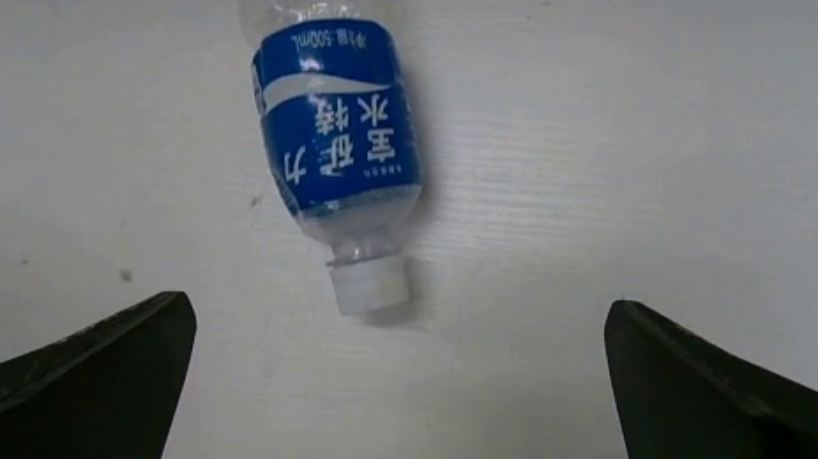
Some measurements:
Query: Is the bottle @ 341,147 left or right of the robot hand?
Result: left
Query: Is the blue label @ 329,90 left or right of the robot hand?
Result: left
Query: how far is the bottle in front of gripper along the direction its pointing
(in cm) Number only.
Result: 11.1
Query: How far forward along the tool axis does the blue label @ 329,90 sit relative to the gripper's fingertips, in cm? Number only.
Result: 12.8
